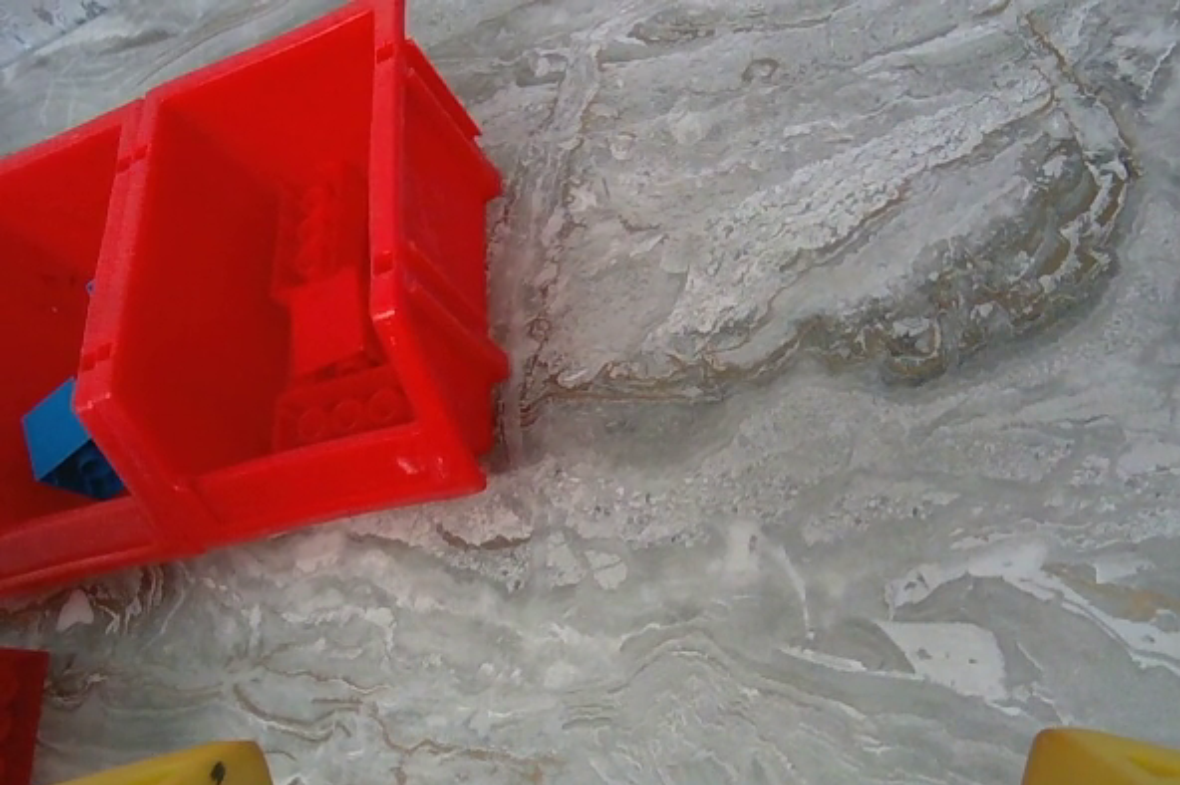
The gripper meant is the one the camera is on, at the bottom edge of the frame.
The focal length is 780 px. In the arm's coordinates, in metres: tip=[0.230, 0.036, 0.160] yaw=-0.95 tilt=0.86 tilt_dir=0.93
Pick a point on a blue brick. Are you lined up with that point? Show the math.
Blue brick: pixel (70, 443)
Where the gripper would land if it went straight down: (822, 772)
Error right in the image: about -0.295 m
Error up in the image: about 0.135 m
Image right, in the arm's axes = (cos(yaw), sin(yaw)) = (cos(-0.95), sin(-0.95)) = (0.582, -0.813)
Image up, in the arm's axes = (-sin(yaw), cos(yaw)) = (0.813, 0.582)
Move = error right * image right + error up * image up = -0.295 * (0.582, -0.813) + 0.135 * (0.813, 0.582) = (-0.062, 0.318) m
Goal = tip + move = (0.230, 0.036) + (-0.062, 0.318) = (0.168, 0.354) m
Distance to move = sqrt((-0.062)^2 + 0.318^2) = 0.324 m
Lined up (within 0.02 m)? 0.324 >= 0.02, so no
